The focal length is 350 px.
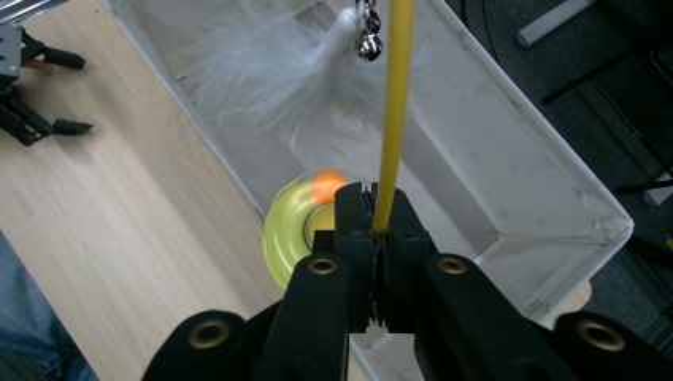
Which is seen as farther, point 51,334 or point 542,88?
point 542,88

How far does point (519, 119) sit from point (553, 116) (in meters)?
1.20

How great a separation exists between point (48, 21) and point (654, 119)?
6.320 ft

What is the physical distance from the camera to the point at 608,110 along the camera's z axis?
137.7 cm

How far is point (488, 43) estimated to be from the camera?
136.9 cm

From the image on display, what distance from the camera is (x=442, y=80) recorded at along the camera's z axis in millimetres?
431

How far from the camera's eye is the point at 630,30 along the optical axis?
1.44m

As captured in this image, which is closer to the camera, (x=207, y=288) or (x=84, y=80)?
(x=207, y=288)

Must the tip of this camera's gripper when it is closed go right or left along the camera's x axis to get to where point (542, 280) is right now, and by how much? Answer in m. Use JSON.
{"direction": "right", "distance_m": 0.198}

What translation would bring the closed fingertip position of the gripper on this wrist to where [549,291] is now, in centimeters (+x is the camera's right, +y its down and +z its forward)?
(19.1, 8.8, 20.7)

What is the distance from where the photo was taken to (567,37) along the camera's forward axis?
4.650 ft

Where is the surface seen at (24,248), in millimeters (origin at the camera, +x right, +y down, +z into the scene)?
(-386, 72, 425)

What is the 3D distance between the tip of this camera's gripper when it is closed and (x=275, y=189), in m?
0.37

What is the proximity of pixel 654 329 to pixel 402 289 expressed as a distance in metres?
1.64

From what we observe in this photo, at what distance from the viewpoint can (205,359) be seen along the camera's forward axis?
52 millimetres

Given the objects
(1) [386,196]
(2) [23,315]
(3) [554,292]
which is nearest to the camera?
(1) [386,196]

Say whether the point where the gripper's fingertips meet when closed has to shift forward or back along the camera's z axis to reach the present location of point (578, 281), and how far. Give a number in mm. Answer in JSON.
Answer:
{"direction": "forward", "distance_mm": 194}

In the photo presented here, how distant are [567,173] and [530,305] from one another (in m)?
0.14

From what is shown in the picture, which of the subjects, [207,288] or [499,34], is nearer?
[207,288]

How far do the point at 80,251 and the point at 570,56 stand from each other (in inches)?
67.99

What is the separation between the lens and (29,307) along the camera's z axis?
43.1 cm

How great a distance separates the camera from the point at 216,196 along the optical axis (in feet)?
1.53

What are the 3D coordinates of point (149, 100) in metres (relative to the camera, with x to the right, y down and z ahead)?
(-0.260, -0.125, 0.480)

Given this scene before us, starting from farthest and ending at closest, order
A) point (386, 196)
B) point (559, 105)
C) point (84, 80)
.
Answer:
point (559, 105) > point (84, 80) > point (386, 196)

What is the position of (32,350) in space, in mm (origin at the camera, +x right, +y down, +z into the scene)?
(-383, 202, 434)

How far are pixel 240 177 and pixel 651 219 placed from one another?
157.3 centimetres

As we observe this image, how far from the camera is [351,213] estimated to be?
97 mm
